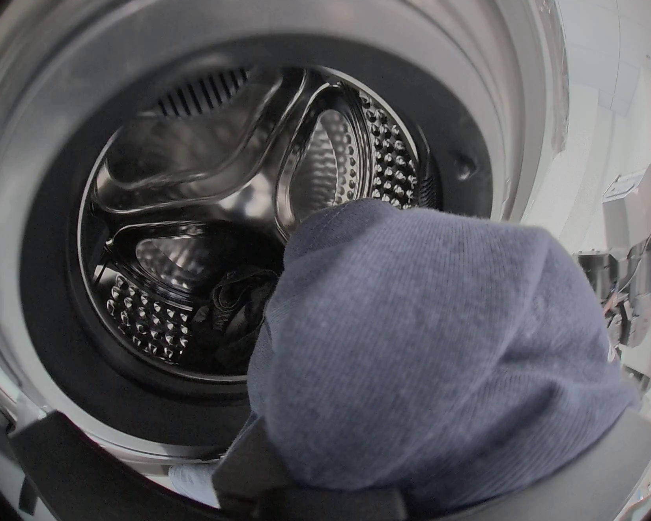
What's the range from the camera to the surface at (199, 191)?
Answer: It's 262 mm away.
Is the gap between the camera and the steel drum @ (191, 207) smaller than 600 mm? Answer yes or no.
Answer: yes
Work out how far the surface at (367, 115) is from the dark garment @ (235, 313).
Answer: 386 mm
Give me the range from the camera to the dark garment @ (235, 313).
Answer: Close to 263 mm.
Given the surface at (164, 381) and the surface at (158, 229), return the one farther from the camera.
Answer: The surface at (158, 229).
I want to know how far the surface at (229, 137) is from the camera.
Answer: Maybe 241 mm.
